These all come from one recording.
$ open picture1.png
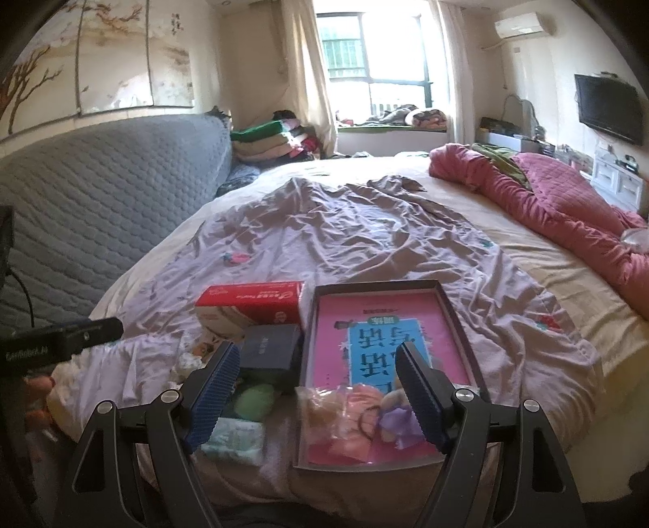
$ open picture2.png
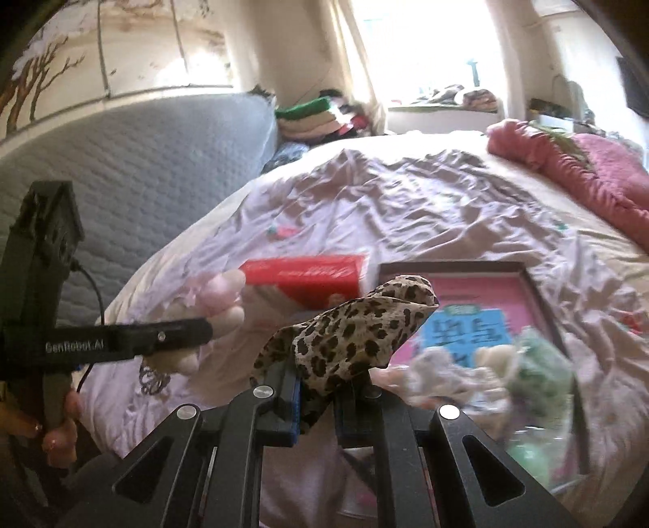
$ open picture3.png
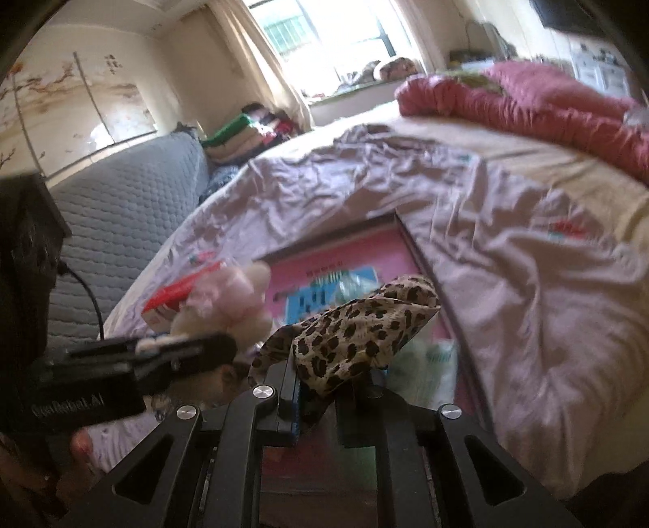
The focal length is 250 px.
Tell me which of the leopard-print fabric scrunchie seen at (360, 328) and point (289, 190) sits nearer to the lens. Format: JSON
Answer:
{"answer": "leopard-print fabric scrunchie seen at (360, 328)"}
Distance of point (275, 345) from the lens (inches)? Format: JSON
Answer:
{"answer_in": 4.6}
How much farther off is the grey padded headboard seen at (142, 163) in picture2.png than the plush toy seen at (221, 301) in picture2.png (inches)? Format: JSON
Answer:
{"answer_in": 17.6}
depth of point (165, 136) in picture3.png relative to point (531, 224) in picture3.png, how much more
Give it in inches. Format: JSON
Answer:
{"answer_in": 43.6}
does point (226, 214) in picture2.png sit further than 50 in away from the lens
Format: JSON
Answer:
{"answer": false}
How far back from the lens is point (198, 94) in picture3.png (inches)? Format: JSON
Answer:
{"answer_in": 78.9}
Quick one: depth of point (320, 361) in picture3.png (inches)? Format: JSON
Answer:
{"answer_in": 3.4}
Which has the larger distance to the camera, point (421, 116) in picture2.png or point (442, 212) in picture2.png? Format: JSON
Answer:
{"answer": "point (421, 116) in picture2.png"}
